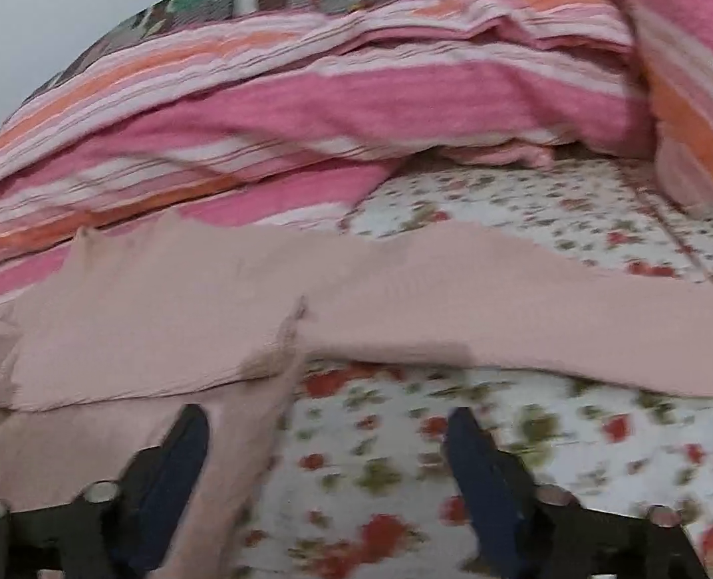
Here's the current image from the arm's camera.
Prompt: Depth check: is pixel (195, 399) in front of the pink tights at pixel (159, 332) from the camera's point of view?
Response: Yep

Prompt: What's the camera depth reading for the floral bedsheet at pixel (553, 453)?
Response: 13.4 centimeters

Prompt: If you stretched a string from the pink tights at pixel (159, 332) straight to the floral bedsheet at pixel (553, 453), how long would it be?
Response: 23.8 centimeters

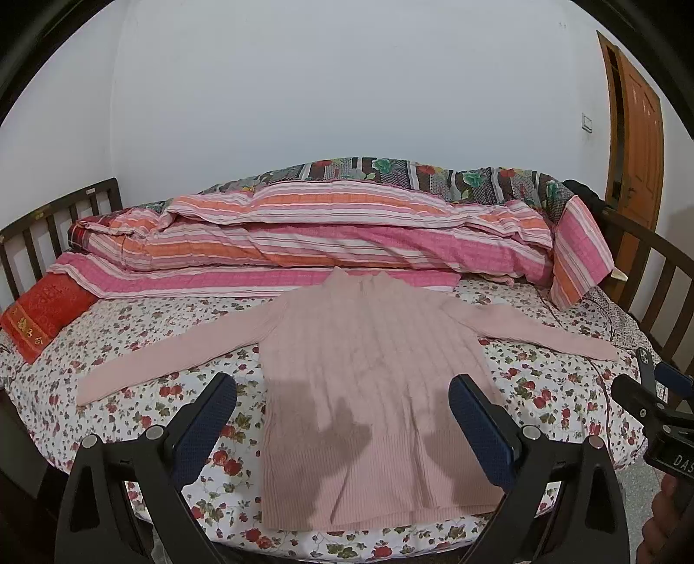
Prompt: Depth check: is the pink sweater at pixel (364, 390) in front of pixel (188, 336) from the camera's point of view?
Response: Yep

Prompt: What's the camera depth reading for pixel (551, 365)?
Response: 36.0 centimeters

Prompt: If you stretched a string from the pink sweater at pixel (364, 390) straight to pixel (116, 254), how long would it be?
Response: 79.3 centimeters

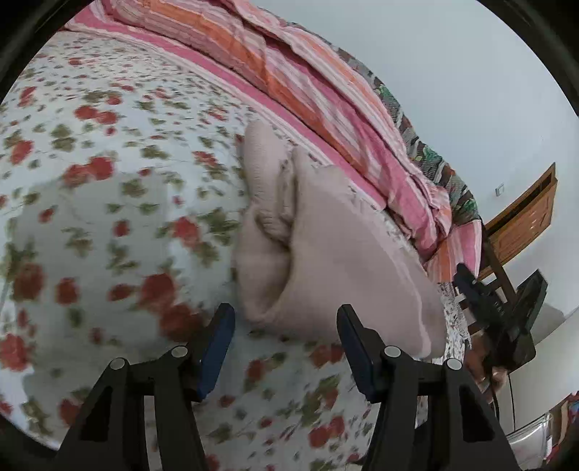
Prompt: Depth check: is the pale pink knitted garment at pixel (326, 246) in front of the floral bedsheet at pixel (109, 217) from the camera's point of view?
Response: Nope

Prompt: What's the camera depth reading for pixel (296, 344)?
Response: 13.1 centimeters

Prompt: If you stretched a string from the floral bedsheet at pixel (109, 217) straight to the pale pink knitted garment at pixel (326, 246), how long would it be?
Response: 12.9 centimeters

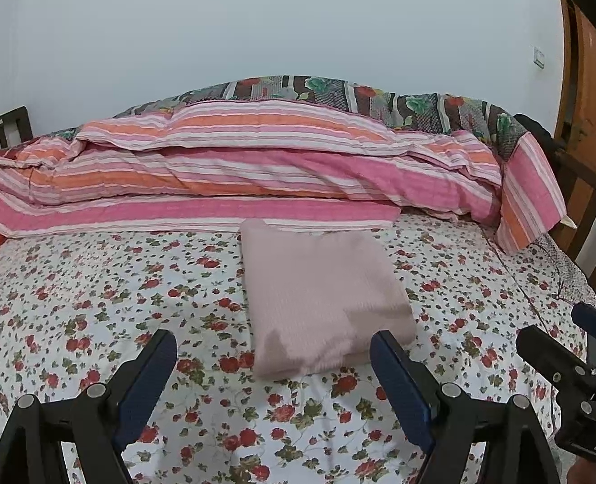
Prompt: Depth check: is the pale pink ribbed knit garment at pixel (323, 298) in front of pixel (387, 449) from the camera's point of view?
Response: Nope

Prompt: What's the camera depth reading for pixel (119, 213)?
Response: 51.9 centimeters

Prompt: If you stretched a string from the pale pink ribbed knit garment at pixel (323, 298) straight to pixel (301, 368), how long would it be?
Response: 9.1 centimeters

